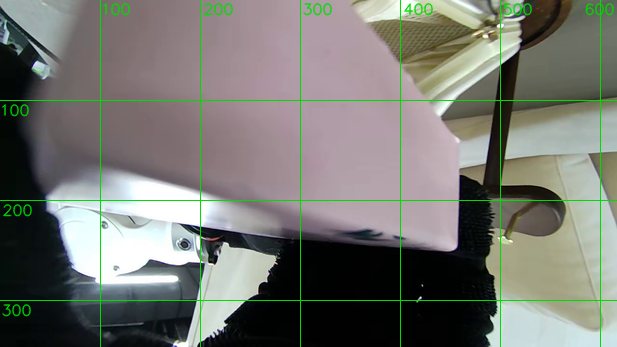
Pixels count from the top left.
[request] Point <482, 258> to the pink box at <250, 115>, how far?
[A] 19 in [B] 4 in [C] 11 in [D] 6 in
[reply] B
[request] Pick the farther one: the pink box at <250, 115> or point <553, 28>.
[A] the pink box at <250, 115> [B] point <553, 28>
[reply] B
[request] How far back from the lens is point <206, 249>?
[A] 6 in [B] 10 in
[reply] B
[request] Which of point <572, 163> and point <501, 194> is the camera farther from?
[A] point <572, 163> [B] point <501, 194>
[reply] A
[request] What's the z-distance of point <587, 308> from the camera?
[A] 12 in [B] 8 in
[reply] A
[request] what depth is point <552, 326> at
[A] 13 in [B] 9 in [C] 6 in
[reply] A
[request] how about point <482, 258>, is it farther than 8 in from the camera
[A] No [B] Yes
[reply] A
